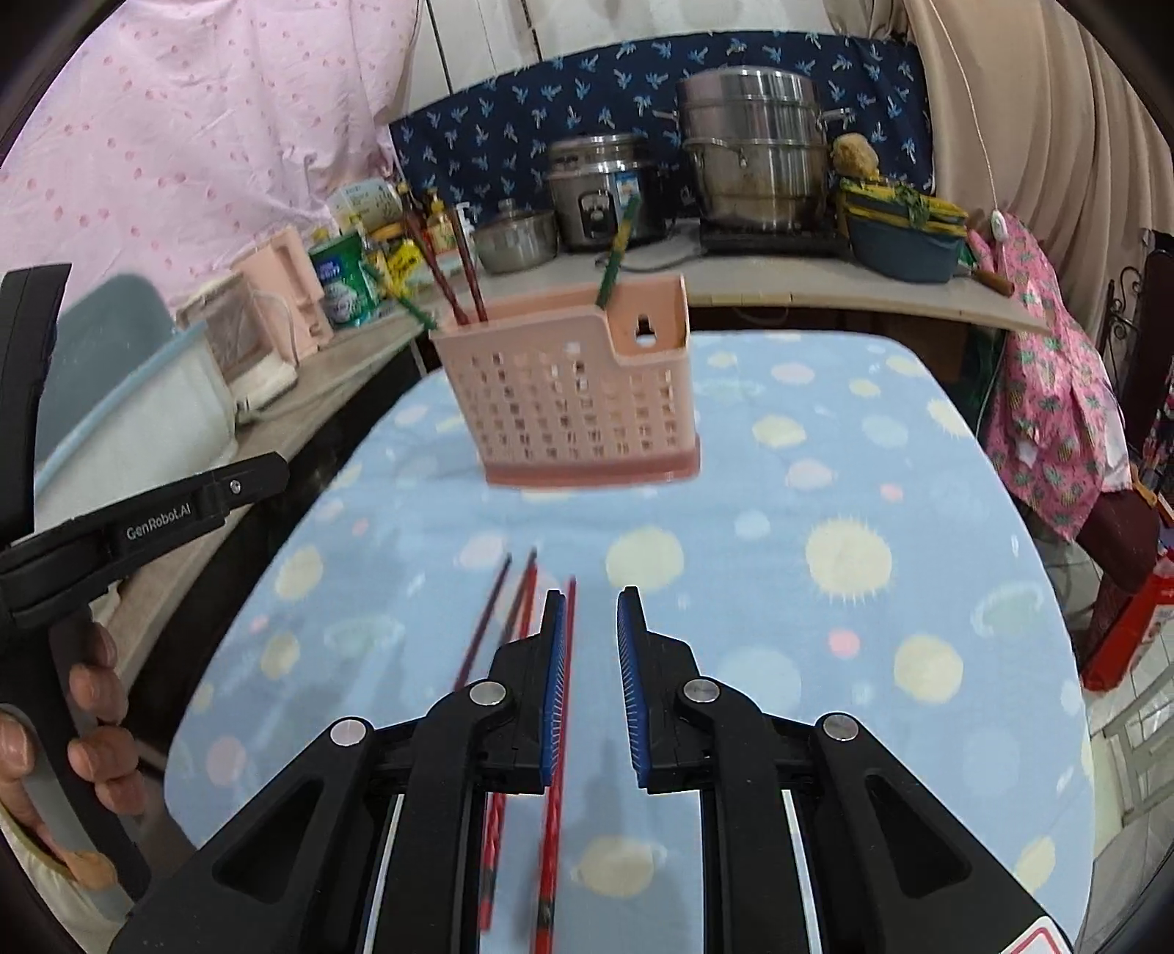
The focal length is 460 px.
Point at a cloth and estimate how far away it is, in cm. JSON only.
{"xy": [845, 558], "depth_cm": 26.3}
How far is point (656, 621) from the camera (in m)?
0.266
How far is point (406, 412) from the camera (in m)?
0.550
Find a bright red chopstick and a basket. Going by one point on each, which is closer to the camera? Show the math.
Bright red chopstick: at (552, 826), depth ≈ 18.2 cm
Basket: at (569, 395), depth ≈ 31.8 cm
Comparison: 18.2 < 31.8
Answer: bright red chopstick
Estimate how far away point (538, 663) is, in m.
0.089
